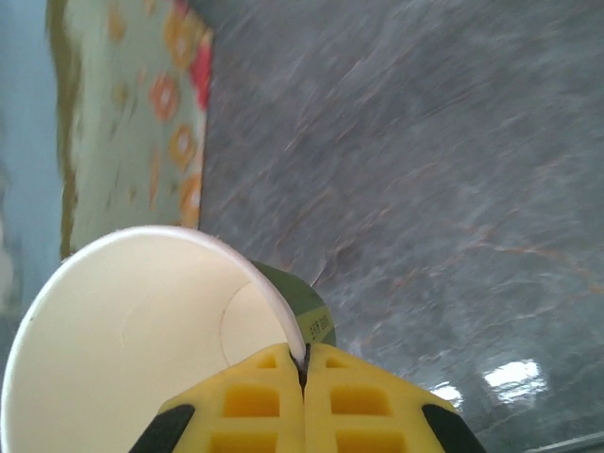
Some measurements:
Prompt: At what distance from the camera does the spot at pixel (511, 243) appear?
Response: The spot at pixel (511, 243) appears at a camera distance of 242 mm.

Prompt: Would you say the spot at pixel (213, 31) is behind the olive-green cup at (132, 326), depth-wise, from the camera's view? Write 1 for yes and 0 for no.
Response: 1

Prompt: Give the depth of the spot at pixel (350, 68) relative to the camera.
Response: Relative to the camera, the spot at pixel (350, 68) sits at a depth of 278 mm.

Prompt: Find the depth of the spot at pixel (571, 394).
Response: From the lens, the spot at pixel (571, 394) is about 228 mm away.

